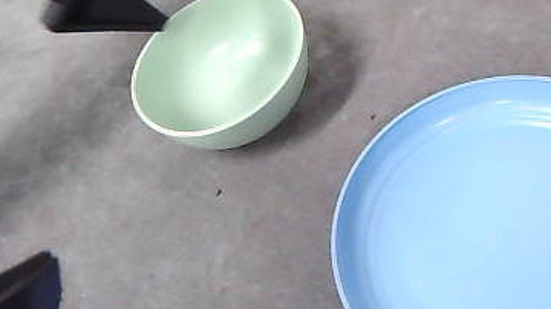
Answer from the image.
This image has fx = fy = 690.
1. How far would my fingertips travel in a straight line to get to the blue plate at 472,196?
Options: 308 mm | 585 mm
308 mm
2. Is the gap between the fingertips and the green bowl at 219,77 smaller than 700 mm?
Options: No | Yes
Yes
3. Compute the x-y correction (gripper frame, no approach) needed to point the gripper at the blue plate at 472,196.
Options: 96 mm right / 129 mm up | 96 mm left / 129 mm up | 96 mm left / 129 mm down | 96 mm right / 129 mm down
96 mm right / 129 mm down
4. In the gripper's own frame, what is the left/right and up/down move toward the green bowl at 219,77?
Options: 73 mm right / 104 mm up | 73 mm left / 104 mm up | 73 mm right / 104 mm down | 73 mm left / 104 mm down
73 mm left / 104 mm down
